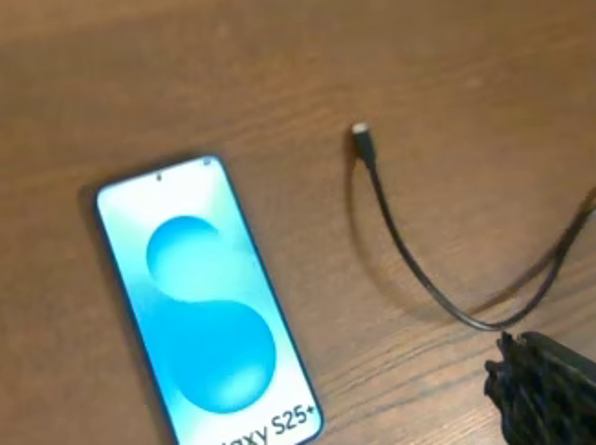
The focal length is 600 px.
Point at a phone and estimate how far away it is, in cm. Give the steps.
Position in the image: (239, 401)
Edges: (142, 341), (273, 294)
Size in pixels = √((273 − 142)² + (341 − 294)²) = 139 px
Physical size ≈ 7.3 cm
Depth = focal length × physical size ÷ size in pixels = 600 × 7.3 ÷ 139 = 31.5 cm
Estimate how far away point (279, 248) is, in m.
0.339
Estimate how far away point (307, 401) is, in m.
0.306
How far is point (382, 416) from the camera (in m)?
0.323
